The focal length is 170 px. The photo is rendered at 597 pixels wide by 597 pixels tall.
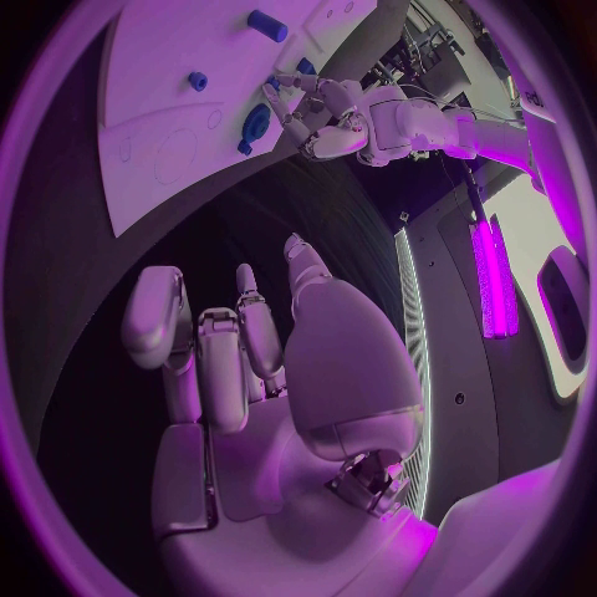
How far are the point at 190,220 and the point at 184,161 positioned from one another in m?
0.139

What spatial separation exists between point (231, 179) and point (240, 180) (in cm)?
5.1

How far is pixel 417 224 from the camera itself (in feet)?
8.032

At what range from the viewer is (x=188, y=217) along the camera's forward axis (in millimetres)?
275

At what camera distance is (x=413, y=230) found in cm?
248.9

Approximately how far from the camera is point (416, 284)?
2.036 m

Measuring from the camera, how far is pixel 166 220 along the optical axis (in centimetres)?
22.3

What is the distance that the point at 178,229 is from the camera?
0.263m

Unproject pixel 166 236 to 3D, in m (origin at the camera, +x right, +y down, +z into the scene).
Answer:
(-0.229, -0.087, 0.241)

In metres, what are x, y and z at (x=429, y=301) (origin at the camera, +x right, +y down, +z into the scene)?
(1.754, 0.040, 1.742)

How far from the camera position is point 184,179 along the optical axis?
0.189 metres

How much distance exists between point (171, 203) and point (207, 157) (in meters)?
0.085

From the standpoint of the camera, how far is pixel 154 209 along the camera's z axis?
18.5 cm

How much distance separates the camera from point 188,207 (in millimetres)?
261

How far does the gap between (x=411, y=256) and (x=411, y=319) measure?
3.113ft

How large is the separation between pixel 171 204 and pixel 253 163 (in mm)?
253

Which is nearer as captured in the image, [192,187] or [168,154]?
[168,154]

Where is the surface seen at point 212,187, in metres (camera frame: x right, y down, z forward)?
(-0.171, -0.185, 0.297)

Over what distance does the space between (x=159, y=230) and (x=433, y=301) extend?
8.159 ft
